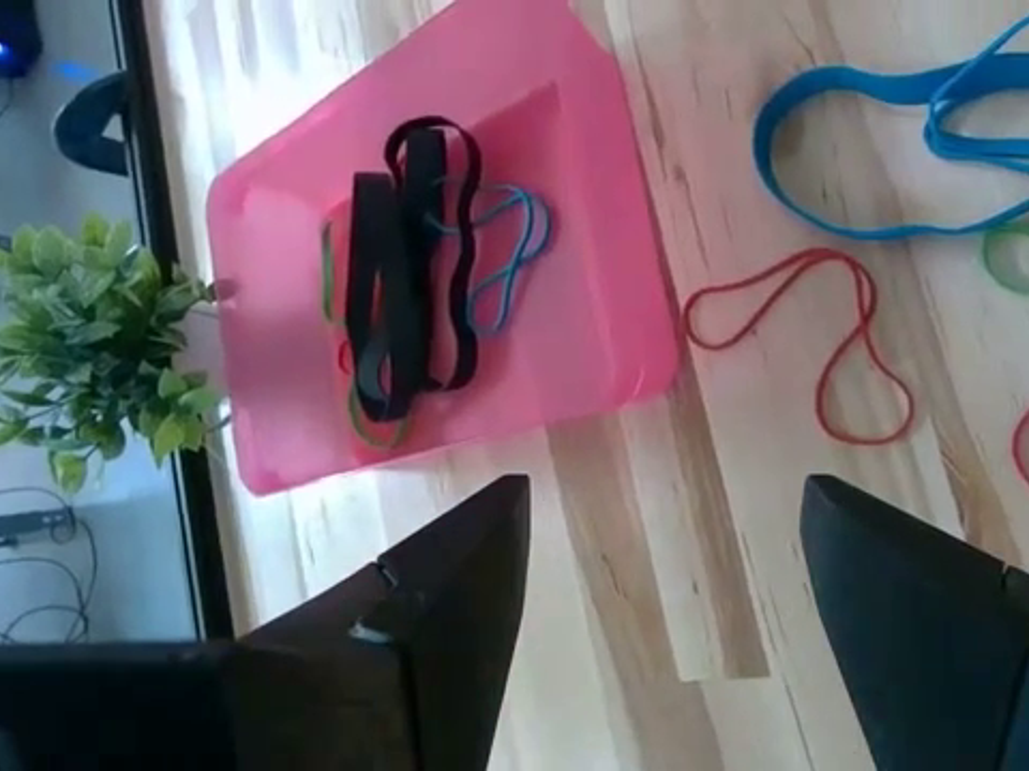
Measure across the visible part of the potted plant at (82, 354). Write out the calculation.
Actual size ≈ 13.3 cm
Edges: (38, 230), (118, 454)
Size in pixels = √((118 - 38)² + (454 - 230)²) = 238 px
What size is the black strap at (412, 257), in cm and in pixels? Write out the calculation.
Actual size ≈ 15.1 cm
Edges: (409, 408), (416, 121)
Size in pixels = √((416 - 409)² + (408 - 121)²) = 287 px
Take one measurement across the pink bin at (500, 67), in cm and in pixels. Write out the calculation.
Actual size ≈ 19.3 cm
Edges: (378, 57), (471, 440)
Size in pixels = √((471 - 378)² + (440 - 57)²) = 394 px
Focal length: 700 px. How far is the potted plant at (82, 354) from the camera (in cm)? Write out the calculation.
Distance from the camera = focal length · actual size / size in pixels = 700 · 13.3 / 238 = 39.1 cm
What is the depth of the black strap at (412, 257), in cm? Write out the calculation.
Distance from the camera = focal length · actual size / size in pixels = 700 · 15.1 / 287 = 36.8 cm
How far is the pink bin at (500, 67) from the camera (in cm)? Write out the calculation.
Distance from the camera = focal length · actual size / size in pixels = 700 · 19.3 / 394 = 34.3 cm
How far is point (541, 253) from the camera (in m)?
0.35
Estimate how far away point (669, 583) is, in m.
0.31
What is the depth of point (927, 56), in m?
0.26
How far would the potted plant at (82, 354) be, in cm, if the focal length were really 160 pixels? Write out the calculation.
Distance from the camera = focal length · actual size / size in pixels = 160 · 13.3 / 238 = 8.9 cm
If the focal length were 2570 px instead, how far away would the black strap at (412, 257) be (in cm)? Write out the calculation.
Distance from the camera = focal length · actual size / size in pixels = 2570 · 15.1 / 287 = 135.2 cm
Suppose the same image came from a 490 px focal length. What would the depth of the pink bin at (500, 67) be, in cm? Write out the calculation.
Distance from the camera = focal length · actual size / size in pixels = 490 · 19.3 / 394 = 24.0 cm
